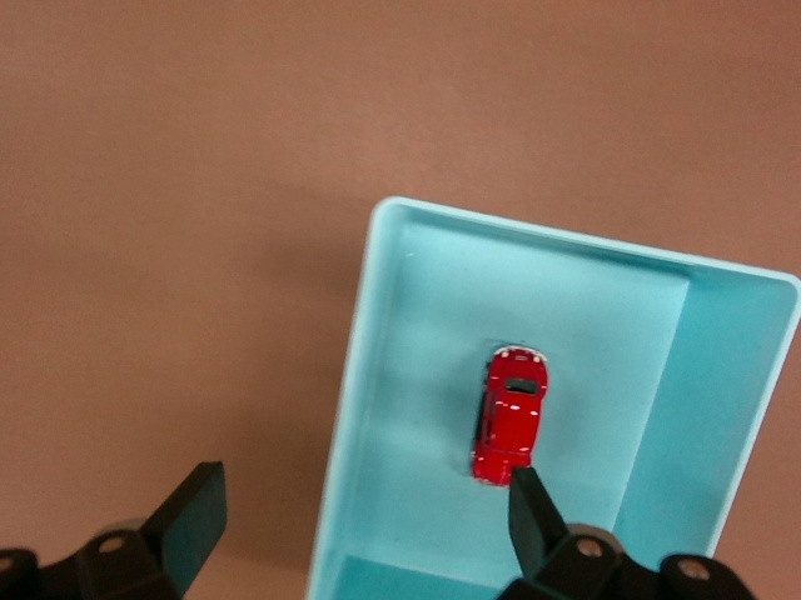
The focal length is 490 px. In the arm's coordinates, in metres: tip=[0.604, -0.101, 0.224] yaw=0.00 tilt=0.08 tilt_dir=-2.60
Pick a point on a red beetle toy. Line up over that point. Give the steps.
Red beetle toy: pixel (516, 390)
Going straight down, the gripper lands at: (407, 333)
Offset right in the picture ≈ 0.080 m
Offset up in the picture ≈ -0.036 m
Picture right, in the arm's axes = (cos(yaw), sin(yaw)) = (cos(0.00), sin(0.00)) = (1.000, 0.000)
Picture up, in the arm's axes = (-sin(yaw), cos(yaw)) = (0.000, 1.000)
Move = offset right × picture right + offset up × picture up = 0.080 × (1.000, 0.000) + (-0.036) × (0.000, 1.000) = (0.080, -0.036) m
Goal = tip + move = (0.604, -0.101) + (0.080, -0.036) = (0.684, -0.137) m
Length of the move = √(0.080² + (-0.036)²) = 0.088 m
Lined up before moving (within 0.02 m)? 0.088 ≥ 0.02, so no
